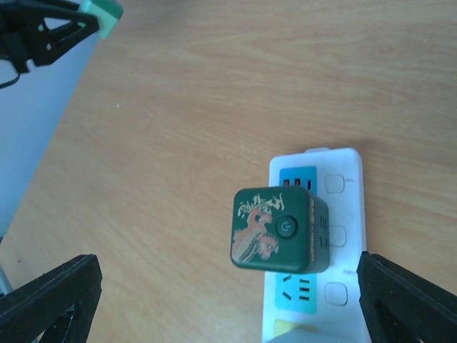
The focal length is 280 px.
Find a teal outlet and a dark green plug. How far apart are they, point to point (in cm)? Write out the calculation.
Teal outlet: at (295, 294), depth ~ 22.0 cm
Dark green plug: at (280, 223), depth ~ 18.1 cm
Difference in the image plane ~ 6.7 cm
Depth difference = 22.0 - 18.1 = 3.9 cm
Straight-line distance = sqrt(difference in the image plane**2 + depth difference**2) = sqrt(6.7**2 + 3.9**2) = 7.8 cm
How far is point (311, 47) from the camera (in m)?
0.314
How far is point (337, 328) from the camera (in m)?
0.199
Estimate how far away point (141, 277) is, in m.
0.355
